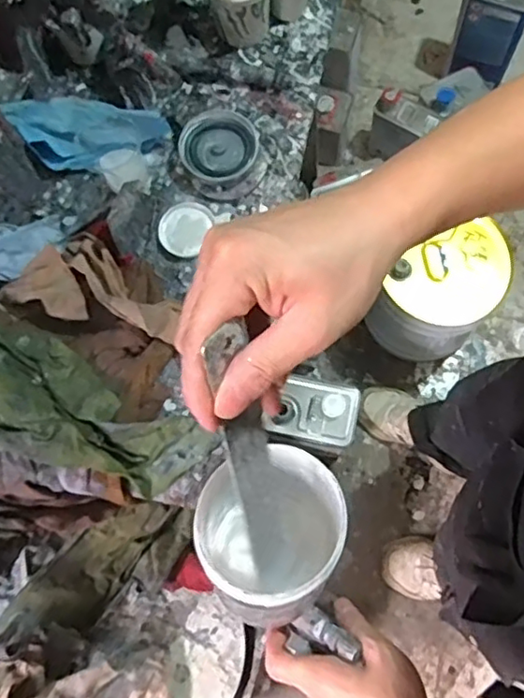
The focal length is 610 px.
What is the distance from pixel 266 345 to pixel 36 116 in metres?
0.594

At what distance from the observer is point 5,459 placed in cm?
66.9

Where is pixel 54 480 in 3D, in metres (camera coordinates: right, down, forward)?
(-0.214, 0.132, 0.696)

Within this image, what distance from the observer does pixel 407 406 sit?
1257 mm

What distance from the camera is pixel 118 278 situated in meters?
0.705

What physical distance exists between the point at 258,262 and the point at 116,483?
0.468 m

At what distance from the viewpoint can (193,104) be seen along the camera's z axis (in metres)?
0.778

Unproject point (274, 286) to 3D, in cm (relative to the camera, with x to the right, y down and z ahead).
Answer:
(0.7, -3.0, 28.0)

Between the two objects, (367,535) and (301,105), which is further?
(367,535)

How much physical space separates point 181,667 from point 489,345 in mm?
849

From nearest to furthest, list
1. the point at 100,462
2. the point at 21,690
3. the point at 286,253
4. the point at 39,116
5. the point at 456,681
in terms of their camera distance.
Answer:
the point at 286,253
the point at 100,462
the point at 39,116
the point at 21,690
the point at 456,681

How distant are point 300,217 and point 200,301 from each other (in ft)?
0.202

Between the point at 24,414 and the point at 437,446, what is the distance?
702 millimetres

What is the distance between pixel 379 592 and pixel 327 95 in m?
1.044

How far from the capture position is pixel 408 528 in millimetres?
1277

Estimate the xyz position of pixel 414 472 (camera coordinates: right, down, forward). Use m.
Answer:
(0.323, 0.250, 1.294)

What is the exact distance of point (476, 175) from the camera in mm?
288

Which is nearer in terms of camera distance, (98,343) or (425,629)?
(98,343)

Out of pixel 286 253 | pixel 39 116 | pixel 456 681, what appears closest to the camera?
pixel 286 253

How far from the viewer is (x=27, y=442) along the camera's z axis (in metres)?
0.651

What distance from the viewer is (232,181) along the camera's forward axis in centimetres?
73.6

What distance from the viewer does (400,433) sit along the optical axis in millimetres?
1246

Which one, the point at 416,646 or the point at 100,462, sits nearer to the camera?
the point at 100,462
